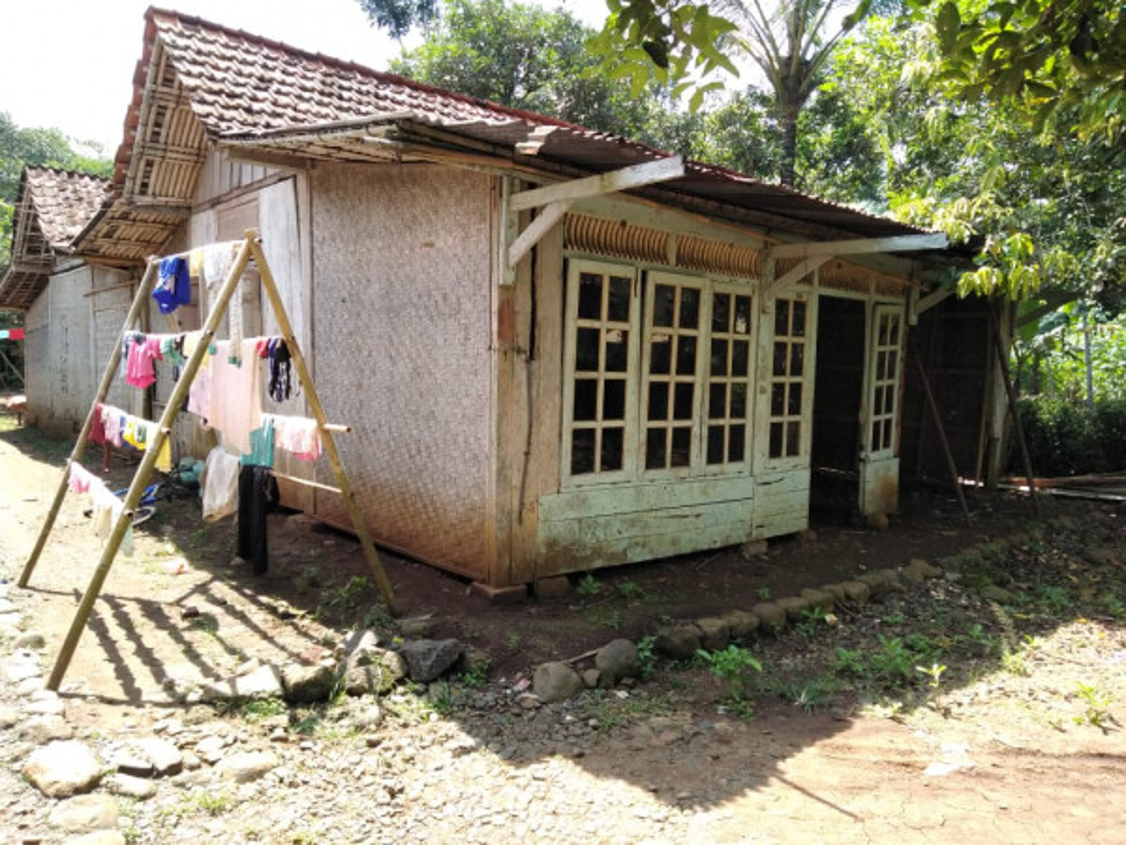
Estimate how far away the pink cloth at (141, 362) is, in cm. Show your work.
Edges: (146, 335), (140, 389)
True span ≈ 35.6 cm
Span in pixels = √((146 - 140)² + (389 - 335)²) = 54 px
Focal length ≈ 770 px
Depth = focal length · true span / span in pixels = 770 · 35.6 / 54 = 507.6 cm
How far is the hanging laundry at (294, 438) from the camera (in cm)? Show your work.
Edges: (274, 439), (321, 439)
True span ≈ 27.0 cm
Span in pixels = 321 - 274 = 47 px
Depth = focal length · true span / span in pixels = 770 · 27.0 / 47 = 442.3 cm
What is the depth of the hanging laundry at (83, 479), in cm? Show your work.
Edges: (68, 467), (92, 487)
True span ≈ 19.0 cm
Span in pixels = √((92 - 68)² + (487 - 467)²) = 31 px
Depth = focal length · true span / span in pixels = 770 · 19.0 / 31 = 471.9 cm
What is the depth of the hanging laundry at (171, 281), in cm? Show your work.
Edges: (168, 255), (170, 313)
True span ≈ 37.8 cm
Span in pixels = √((170 - 168)² + (313 - 255)²) = 58 px
Depth = focal length · true span / span in pixels = 770 · 37.8 / 58 = 501.8 cm
